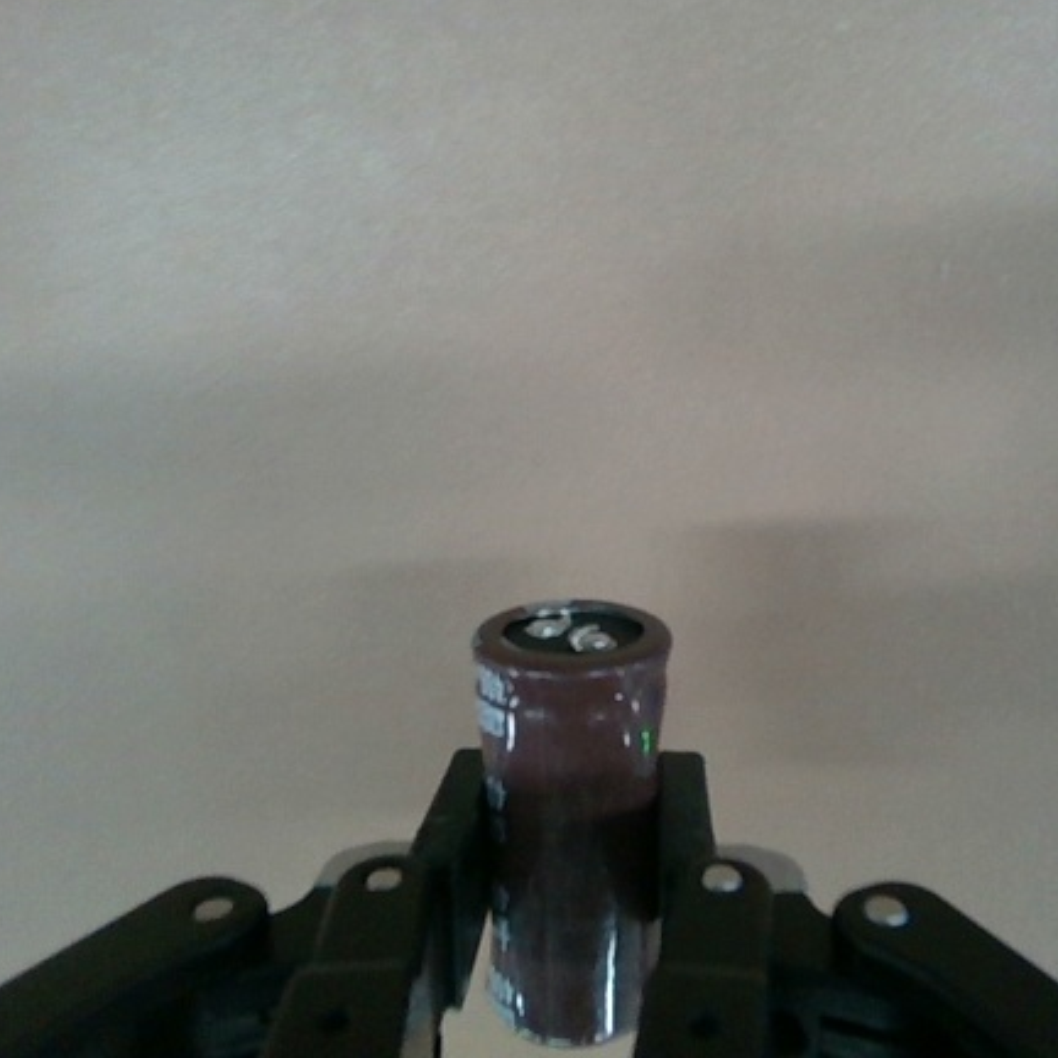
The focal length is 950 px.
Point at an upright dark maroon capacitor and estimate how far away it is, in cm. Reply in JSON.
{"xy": [569, 767], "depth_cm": 13.3}
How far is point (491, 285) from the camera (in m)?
0.204
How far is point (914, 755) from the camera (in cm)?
22.6
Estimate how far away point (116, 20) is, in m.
0.197
